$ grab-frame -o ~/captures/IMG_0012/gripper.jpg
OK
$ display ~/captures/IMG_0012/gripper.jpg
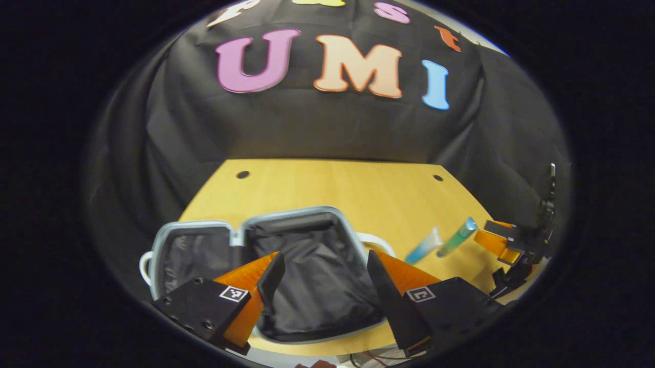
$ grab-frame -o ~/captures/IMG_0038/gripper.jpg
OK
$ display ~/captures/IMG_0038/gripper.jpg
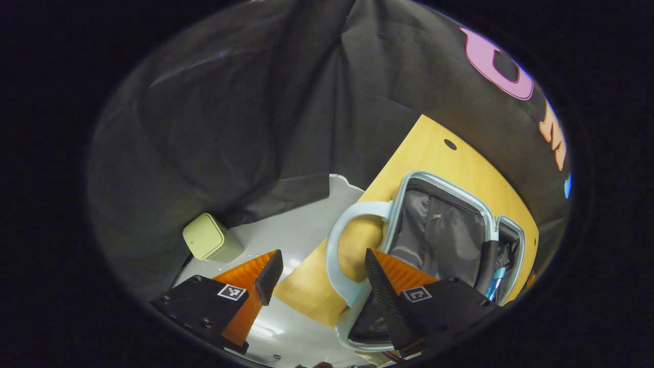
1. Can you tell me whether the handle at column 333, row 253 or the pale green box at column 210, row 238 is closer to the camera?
the handle
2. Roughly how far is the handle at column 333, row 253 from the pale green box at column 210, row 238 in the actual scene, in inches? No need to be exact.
26in
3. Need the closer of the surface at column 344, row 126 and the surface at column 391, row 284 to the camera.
the surface at column 391, row 284
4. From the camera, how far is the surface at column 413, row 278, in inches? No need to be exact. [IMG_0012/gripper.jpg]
3in
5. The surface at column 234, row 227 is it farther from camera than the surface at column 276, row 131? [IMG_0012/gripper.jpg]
no
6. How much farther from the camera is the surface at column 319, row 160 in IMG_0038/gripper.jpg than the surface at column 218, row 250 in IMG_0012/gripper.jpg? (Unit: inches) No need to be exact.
22in
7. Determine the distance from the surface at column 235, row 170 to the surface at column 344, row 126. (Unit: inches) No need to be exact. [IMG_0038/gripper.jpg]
22in
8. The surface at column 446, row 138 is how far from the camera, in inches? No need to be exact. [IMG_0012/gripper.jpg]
25in
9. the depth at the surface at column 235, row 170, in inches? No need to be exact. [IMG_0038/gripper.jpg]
20in
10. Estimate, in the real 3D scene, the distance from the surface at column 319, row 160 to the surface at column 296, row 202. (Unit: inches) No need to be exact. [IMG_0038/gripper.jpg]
13in
